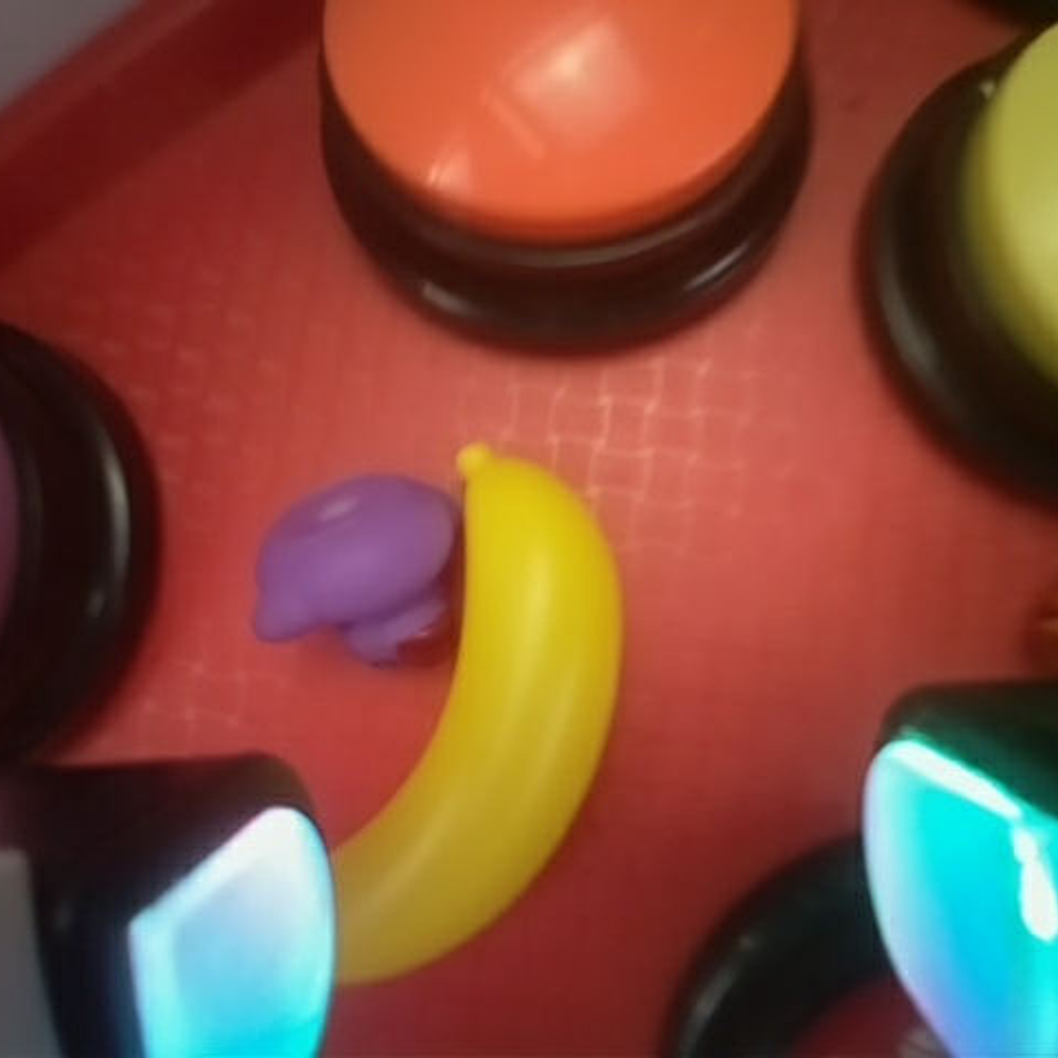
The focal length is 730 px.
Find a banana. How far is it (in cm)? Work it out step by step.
Position in the image: (501, 695)
Edges: (417, 966), (567, 486)
Span in pixels = sqrt((567 - 417)^2 + (966 - 486)^2) = 503 px
True span ≈ 7.6 cm
Distance = focal length * true span / span in pixels = 730 * 7.6 / 503 = 11.0 cm
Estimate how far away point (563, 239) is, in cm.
10.5
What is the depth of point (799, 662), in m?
0.123
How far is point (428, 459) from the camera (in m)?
0.126
